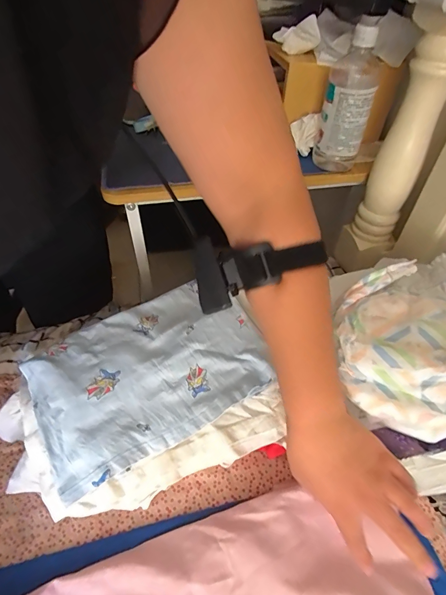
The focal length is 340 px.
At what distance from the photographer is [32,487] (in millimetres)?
370

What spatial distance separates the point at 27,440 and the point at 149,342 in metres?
0.164

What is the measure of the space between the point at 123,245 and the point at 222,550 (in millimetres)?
497

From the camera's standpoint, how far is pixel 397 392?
321 mm

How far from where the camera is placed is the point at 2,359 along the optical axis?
0.554m

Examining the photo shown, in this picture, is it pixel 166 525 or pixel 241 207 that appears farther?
pixel 166 525

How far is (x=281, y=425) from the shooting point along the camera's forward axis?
1.302ft

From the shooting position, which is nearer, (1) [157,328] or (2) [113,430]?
(2) [113,430]

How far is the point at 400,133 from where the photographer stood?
468 mm

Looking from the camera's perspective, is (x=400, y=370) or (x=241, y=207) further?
(x=400, y=370)

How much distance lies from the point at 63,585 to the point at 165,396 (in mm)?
205

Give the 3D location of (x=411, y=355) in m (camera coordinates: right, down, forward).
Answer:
(0.181, 0.055, 0.322)

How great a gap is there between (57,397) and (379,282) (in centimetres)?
38.1

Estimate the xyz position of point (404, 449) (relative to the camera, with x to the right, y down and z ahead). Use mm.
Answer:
(190, 159, 352)

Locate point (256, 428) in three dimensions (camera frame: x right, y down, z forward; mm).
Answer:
(39, 152, 391)

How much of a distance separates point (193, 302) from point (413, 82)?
0.397 m

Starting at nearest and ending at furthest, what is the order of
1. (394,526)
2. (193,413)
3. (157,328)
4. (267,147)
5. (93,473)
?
1. (267,147)
2. (394,526)
3. (93,473)
4. (193,413)
5. (157,328)

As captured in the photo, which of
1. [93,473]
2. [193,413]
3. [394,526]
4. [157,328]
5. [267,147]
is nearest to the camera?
[267,147]

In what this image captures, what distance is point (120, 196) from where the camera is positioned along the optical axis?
493 mm

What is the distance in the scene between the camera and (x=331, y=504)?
0.962 ft

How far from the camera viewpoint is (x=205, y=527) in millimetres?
369

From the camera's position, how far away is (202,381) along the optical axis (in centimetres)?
38.2

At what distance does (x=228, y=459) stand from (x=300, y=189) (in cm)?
29.2
